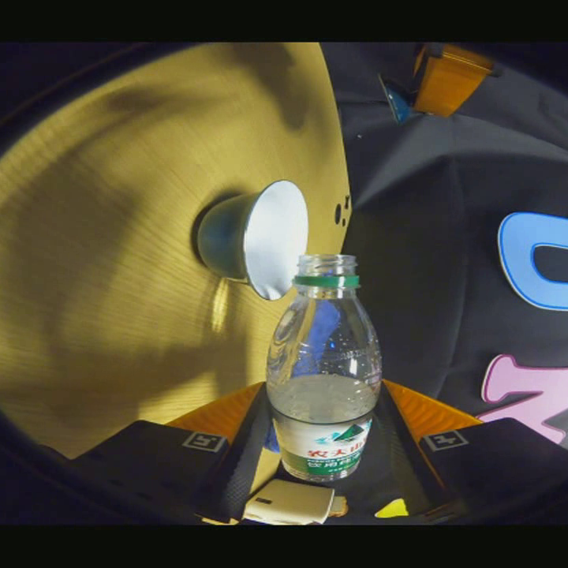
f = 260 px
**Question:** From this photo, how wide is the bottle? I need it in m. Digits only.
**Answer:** 0.055

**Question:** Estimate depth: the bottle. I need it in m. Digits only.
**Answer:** 0.113

